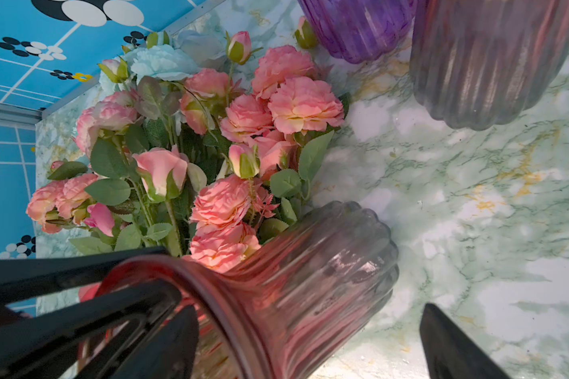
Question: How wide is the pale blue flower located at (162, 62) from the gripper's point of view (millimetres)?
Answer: 36 millimetres.

